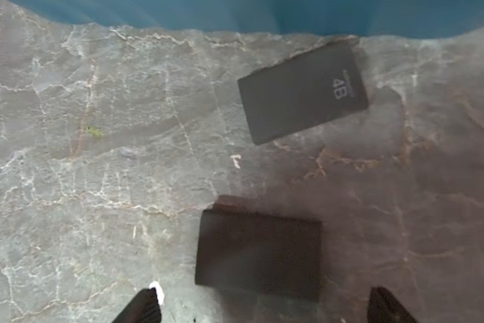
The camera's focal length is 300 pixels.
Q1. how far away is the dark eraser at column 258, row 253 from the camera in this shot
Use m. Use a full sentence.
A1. From the viewpoint of this photo, the dark eraser at column 258, row 253 is 0.106 meters away.

